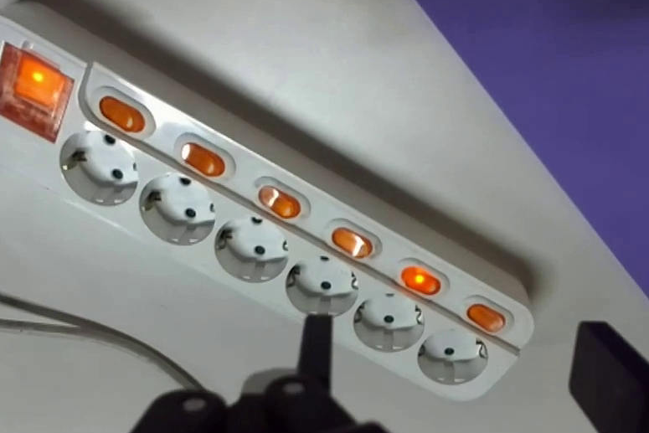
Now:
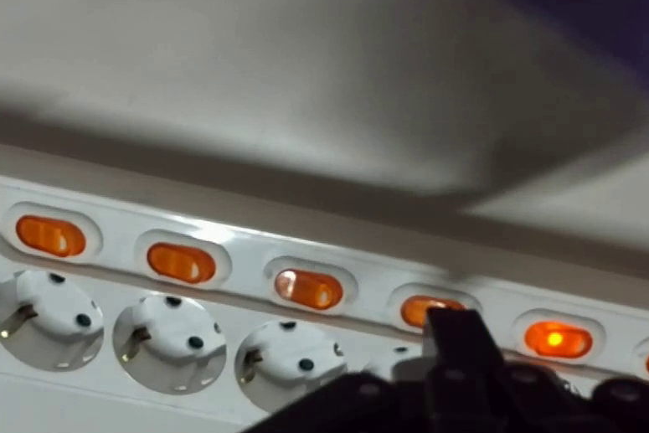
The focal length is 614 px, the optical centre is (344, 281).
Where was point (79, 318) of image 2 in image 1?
[114, 171]
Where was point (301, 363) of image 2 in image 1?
[257, 248]
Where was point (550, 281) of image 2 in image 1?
[428, 244]
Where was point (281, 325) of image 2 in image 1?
[253, 219]
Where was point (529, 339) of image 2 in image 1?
[404, 275]
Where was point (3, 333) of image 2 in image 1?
[64, 167]
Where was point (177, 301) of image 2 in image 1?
[188, 182]
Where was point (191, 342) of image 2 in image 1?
[187, 211]
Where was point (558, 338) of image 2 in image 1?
[421, 279]
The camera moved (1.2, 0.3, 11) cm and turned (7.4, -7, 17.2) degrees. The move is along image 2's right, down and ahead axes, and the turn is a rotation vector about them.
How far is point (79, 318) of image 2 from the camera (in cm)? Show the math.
Same point in image 1: (114, 171)
Lens distortion: small
With the camera's turn undone = (114, 171) rotated by (-7.4, 7, -17.2) degrees = (187, 311)
Disparity in x = 187 - 79 = 108 px
Pixels from centre = 187 - 344 = -157 px
Depth = (focal length * move right - pixels from centre * move ahead) / disparity = (614 * 1.2 - (-157) * 11) / 108 = (736.8 - (-1727)) / 108 = 2463.8 / 108 = 22.8 cm
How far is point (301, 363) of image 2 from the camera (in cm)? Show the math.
Same point in image 1: (257, 248)
Lens distortion: small
With the camera's turn undone = (257, 248) rotated by (-7.4, 7, -17.2) degrees = (337, 342)
Disparity in x = 337 - 301 = 36 px
Pixels from centre = 337 - 344 = -7 px
Depth = (focal length * move right - pixels from centre * move ahead) / disparity = (614 * 1.2 - (-7) * 11) / 36 = (736.8 - (-77)) / 36 = 813.8 / 36 = 22.6 cm
